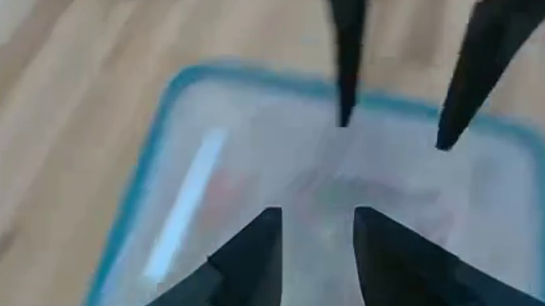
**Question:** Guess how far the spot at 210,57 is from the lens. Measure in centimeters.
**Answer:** 35.8

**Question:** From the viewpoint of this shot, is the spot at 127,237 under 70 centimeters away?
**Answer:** Yes.

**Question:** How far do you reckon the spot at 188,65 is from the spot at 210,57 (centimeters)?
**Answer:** 2.0

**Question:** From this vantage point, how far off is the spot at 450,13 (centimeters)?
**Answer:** 37.8

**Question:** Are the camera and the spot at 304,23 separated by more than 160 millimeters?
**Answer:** Yes.

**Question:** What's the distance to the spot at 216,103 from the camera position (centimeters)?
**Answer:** 34.1

